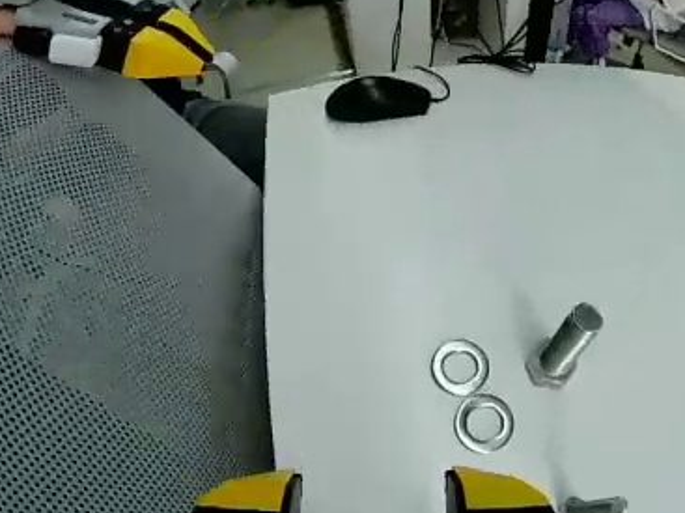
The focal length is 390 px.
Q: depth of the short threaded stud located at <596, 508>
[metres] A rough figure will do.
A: I'd say 0.13 metres.
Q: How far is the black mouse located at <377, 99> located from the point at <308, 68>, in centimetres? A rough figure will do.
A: I get 223 centimetres.
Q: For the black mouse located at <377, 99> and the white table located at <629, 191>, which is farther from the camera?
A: The black mouse, it's more distant.
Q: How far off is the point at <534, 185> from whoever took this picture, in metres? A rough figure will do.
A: Roughly 0.32 metres.
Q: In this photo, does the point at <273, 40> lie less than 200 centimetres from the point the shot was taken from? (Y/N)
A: N
